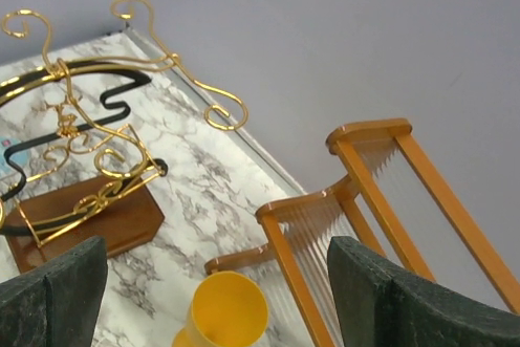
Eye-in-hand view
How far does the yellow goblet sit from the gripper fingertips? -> 0.358 m
